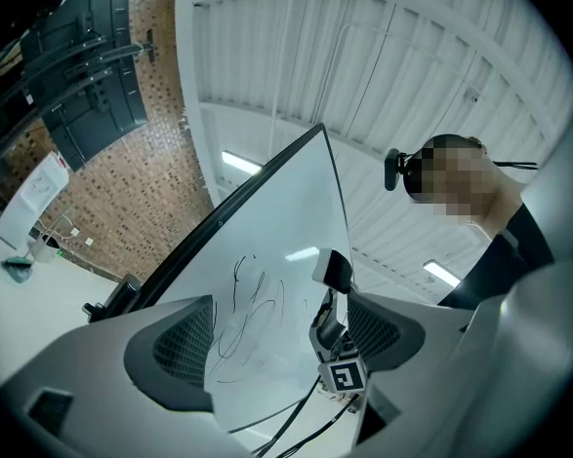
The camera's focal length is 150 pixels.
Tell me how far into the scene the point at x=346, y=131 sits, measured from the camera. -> The point at x=346, y=131 appears at a camera distance of 1.35 metres.
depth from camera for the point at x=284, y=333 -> Judging by eye, the point at x=284, y=333 is 0.33 metres from the camera.
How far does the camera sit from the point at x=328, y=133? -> The camera sees the point at x=328, y=133 at a depth of 1.38 metres.
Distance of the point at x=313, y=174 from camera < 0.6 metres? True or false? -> True.
